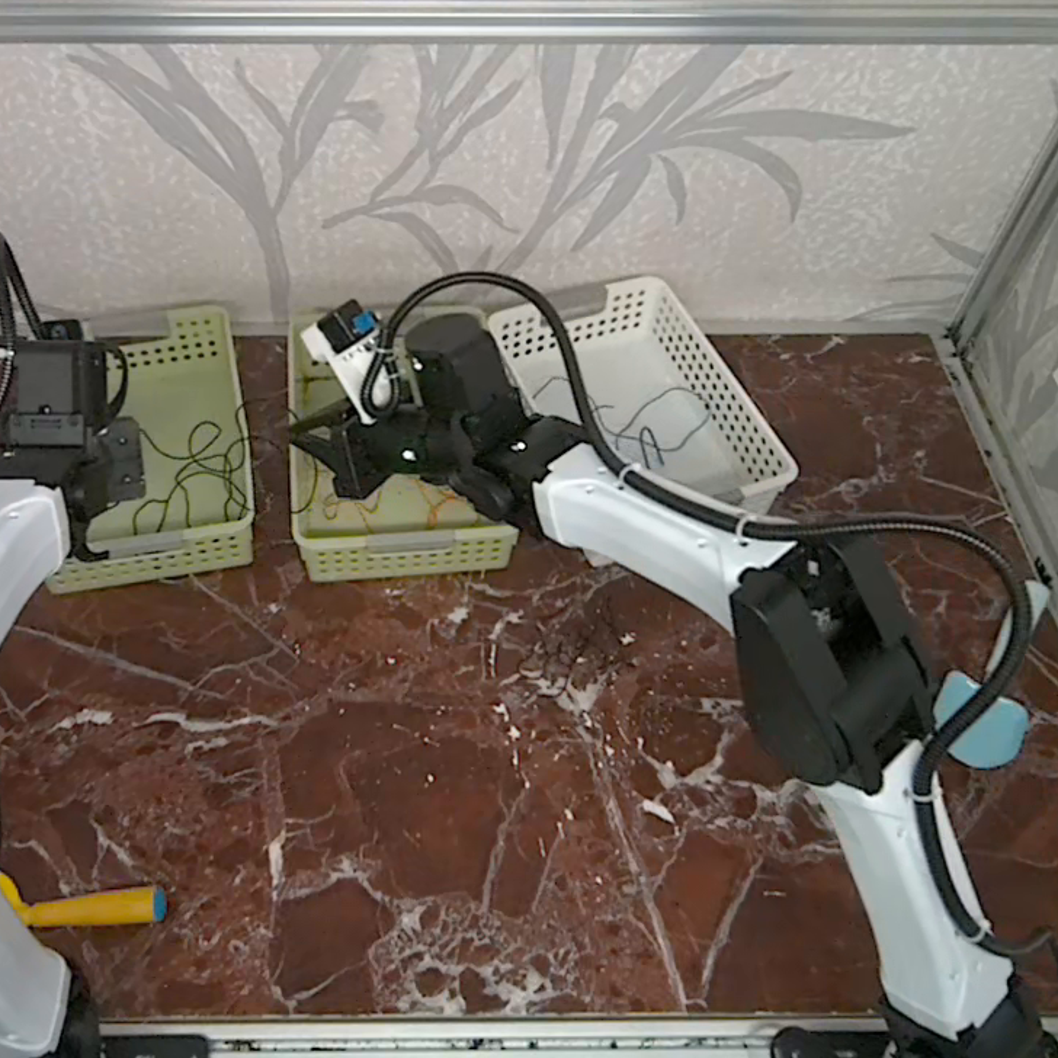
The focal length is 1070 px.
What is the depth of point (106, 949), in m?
0.82
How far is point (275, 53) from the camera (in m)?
1.02
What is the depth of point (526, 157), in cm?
110.9
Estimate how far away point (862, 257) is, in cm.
122.0
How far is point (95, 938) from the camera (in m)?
0.82
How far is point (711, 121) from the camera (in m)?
1.08
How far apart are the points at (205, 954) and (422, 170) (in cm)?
75.8
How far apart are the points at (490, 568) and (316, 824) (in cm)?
28.7
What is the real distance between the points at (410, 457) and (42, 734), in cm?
41.3
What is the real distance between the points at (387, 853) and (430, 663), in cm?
17.2
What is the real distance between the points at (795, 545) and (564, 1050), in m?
0.45
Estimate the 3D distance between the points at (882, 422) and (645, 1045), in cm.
67.9
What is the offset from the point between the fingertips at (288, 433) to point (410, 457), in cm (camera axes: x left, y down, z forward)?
-10.6, 1.7, -9.4
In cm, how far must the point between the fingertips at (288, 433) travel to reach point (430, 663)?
24.7
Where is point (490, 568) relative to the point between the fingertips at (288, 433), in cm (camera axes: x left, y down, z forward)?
-18.2, 13.1, 10.3
